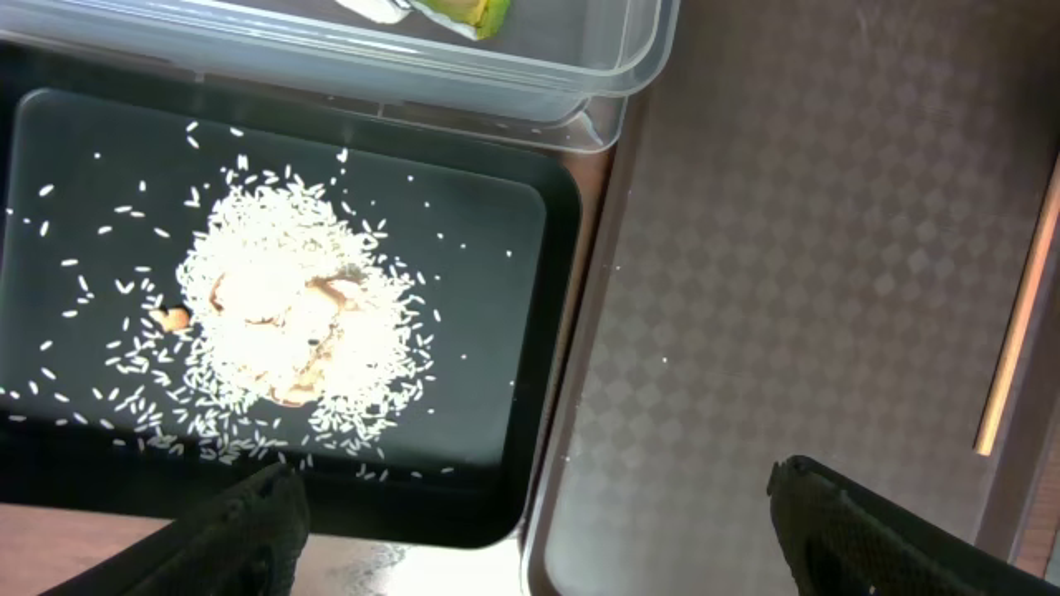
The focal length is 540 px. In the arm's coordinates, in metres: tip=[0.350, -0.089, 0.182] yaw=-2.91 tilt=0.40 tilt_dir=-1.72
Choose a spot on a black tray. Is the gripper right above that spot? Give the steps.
Black tray: pixel (90, 108)
Where the gripper would land: (476, 333)
Error right in the image ≈ -0.178 m
Error up in the image ≈ 0.108 m
Image right, in the arm's axes = (cos(yaw), sin(yaw)) = (cos(-2.91), sin(-2.91)) = (-0.973, -0.230)
Image up, in the arm's axes = (-sin(yaw), cos(yaw)) = (0.230, -0.973)
Move = error right × image right + error up × image up = -0.178 × (-0.973, -0.230) + 0.108 × (0.230, -0.973) = (0.198, -0.064) m
Goal = tip + move = (0.350, -0.089) + (0.198, -0.064) = (0.548, -0.153) m
Distance to move = √(0.198² + (-0.064)²) = 0.208 m
Lined up (within 0.02 m)? 0.208 ≥ 0.02, so no
